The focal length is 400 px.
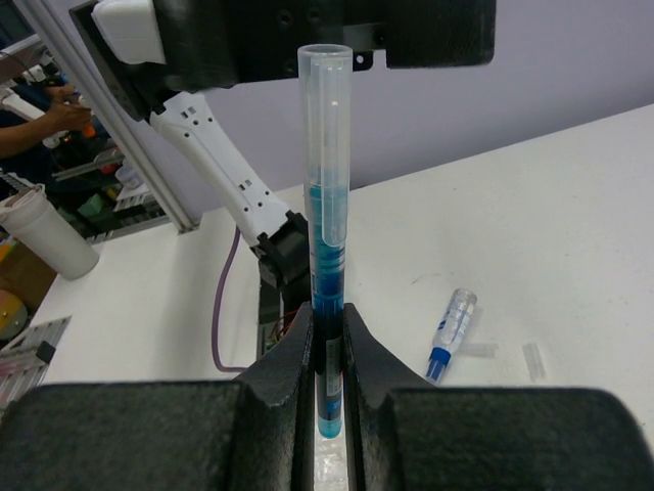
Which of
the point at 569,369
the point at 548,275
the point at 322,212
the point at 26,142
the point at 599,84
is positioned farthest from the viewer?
the point at 26,142

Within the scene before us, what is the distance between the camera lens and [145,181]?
2.452 ft

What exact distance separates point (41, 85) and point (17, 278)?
1278 millimetres

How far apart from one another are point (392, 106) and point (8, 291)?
2.236m

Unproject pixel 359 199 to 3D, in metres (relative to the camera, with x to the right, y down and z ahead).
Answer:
(0.045, -0.097, 0.759)

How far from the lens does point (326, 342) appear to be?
0.129 meters

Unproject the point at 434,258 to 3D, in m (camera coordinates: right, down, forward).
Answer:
(0.151, 0.010, 0.607)

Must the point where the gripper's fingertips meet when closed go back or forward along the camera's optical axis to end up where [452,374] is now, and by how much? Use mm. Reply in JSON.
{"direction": "forward", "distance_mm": 326}

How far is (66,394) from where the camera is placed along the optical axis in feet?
0.108

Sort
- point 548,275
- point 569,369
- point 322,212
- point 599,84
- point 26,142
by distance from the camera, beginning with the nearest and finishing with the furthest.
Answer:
point 322,212
point 569,369
point 548,275
point 599,84
point 26,142

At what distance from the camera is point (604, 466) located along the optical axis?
1.16 inches

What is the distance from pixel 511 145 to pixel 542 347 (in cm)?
42.9

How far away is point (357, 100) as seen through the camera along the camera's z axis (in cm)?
71.4

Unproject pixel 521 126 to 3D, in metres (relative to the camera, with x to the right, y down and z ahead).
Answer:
(0.362, -0.243, 0.773)

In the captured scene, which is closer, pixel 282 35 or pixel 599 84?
pixel 282 35

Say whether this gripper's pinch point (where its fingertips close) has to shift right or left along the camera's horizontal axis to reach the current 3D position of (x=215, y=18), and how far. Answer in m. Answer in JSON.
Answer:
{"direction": "left", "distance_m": 0.075}

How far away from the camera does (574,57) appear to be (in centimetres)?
69.0

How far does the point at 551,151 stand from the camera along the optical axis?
0.703m

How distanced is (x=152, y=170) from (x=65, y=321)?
1.065 ft

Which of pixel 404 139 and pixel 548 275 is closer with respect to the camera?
pixel 548 275

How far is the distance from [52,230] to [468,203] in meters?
0.766

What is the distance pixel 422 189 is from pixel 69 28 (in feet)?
1.987

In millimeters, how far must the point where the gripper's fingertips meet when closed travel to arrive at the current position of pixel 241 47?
195

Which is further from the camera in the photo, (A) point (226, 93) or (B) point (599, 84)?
(B) point (599, 84)

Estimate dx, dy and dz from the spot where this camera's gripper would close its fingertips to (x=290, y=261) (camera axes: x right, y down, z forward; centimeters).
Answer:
(-5.4, -0.6, 35.7)

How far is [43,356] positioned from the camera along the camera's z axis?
0.672 metres

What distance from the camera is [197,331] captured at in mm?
630
